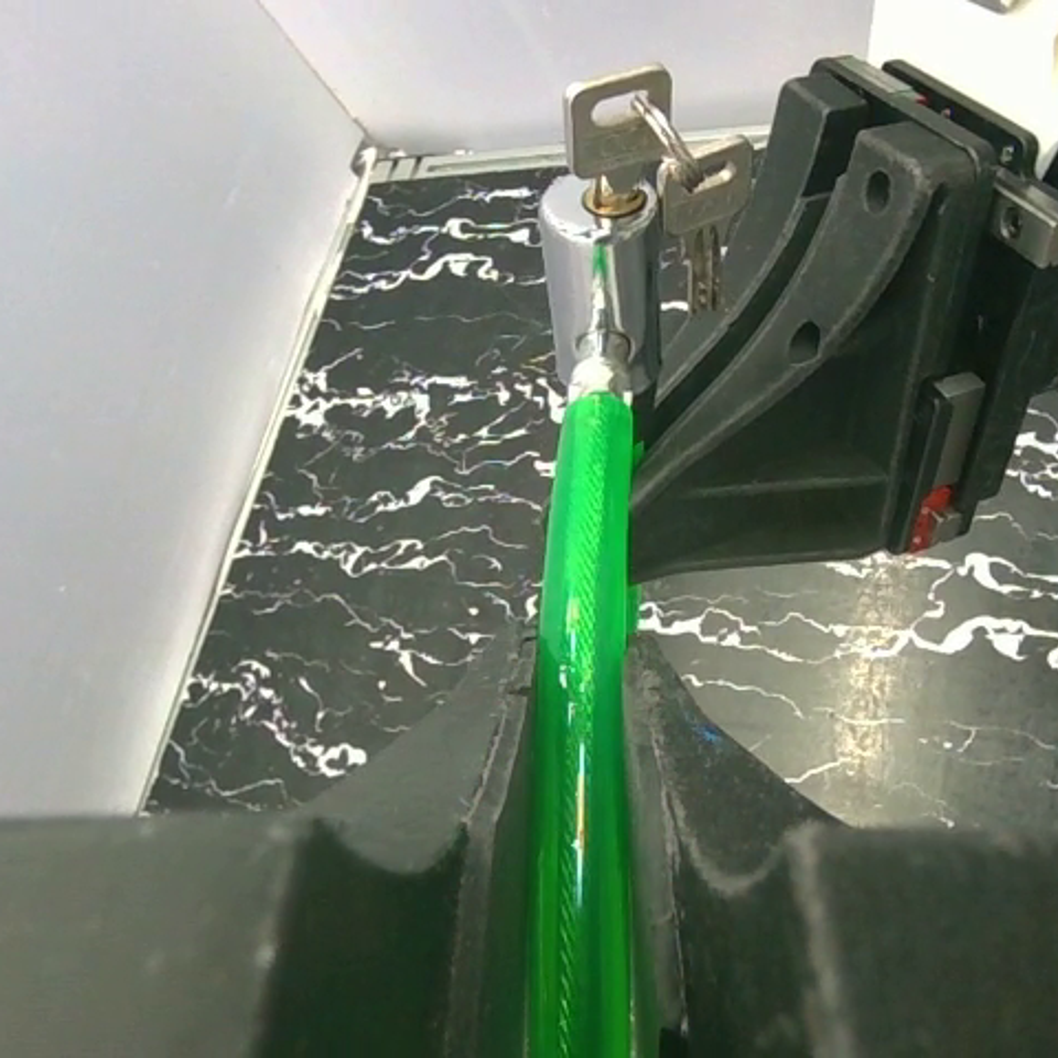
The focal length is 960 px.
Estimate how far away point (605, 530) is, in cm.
14.5
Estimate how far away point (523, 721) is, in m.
0.10
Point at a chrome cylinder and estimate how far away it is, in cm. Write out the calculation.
Location: (600, 252)
Endpoints: (547, 286), (657, 286)
Apparent size = 657 - 547 = 110 px
Physical size ≈ 2.0 cm
Depth = focal length * physical size / apparent size = 960 * 2.0 / 110 = 17.5 cm
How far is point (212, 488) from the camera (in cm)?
83.9
